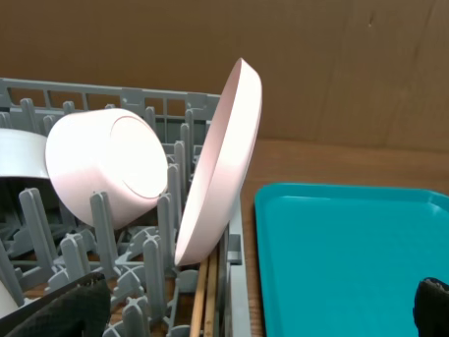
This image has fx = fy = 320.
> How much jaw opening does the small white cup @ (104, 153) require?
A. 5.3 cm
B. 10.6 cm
B
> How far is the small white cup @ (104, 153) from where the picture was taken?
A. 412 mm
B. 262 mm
B
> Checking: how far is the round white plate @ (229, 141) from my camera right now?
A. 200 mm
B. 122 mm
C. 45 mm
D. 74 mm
A
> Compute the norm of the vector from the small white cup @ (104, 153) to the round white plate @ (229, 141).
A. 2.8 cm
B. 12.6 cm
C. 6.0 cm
B
